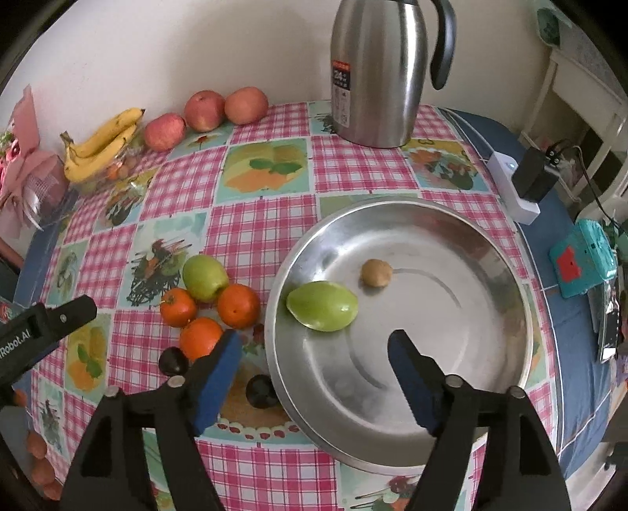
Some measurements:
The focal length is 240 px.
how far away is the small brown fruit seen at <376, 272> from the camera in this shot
203 millimeters

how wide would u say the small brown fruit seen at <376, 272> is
28 millimeters

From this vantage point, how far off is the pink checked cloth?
245 millimeters

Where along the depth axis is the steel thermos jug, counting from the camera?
199 millimeters

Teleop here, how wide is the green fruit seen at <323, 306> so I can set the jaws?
38 millimeters

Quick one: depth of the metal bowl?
190 millimeters

